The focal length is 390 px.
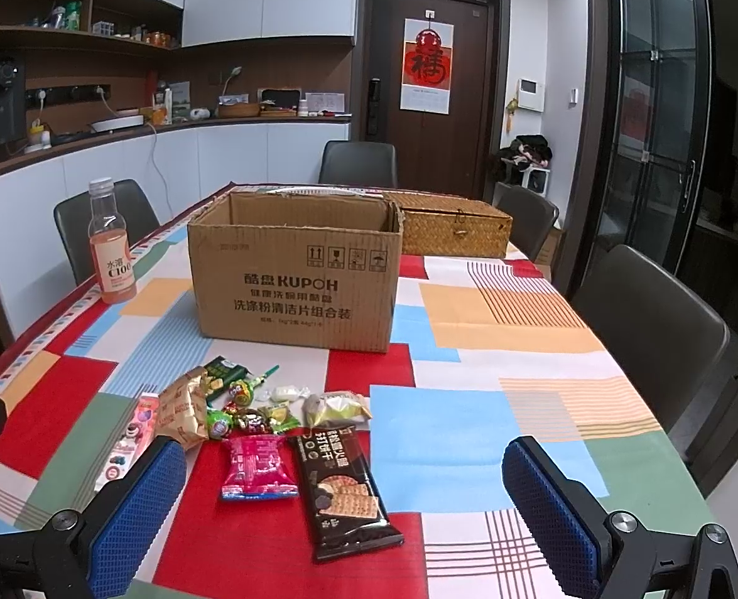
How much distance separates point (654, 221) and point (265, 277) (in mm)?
1686

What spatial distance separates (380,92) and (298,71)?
1.875 feet

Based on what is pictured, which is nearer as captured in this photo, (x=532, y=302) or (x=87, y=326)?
(x=87, y=326)

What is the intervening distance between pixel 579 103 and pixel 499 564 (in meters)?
2.253

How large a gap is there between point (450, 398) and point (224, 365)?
243 mm

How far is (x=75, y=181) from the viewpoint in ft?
3.349

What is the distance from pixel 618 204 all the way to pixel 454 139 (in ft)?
4.140

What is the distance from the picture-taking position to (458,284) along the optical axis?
0.656 m

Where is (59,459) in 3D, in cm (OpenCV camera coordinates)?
(-28.5, 14.5, 25.1)

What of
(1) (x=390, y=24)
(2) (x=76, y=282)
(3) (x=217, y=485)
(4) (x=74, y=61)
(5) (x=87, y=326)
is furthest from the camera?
(1) (x=390, y=24)

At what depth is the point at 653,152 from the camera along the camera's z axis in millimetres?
1292

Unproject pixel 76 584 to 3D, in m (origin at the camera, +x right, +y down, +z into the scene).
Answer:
(-0.049, 0.048, 0.038)

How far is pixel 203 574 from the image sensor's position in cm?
19.8

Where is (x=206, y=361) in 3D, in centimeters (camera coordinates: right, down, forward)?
(-18.6, 7.0, 41.2)

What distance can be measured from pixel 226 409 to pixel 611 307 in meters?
0.680

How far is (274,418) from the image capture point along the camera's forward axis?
0.330 meters

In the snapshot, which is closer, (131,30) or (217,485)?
(217,485)

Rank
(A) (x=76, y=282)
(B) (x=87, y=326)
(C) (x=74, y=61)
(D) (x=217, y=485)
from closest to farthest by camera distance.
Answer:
(D) (x=217, y=485), (B) (x=87, y=326), (A) (x=76, y=282), (C) (x=74, y=61)

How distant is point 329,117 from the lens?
6.711 feet

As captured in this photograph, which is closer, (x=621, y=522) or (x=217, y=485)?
(x=621, y=522)

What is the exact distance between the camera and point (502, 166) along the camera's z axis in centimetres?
235.5

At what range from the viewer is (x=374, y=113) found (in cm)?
241.7

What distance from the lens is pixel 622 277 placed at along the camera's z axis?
642 mm
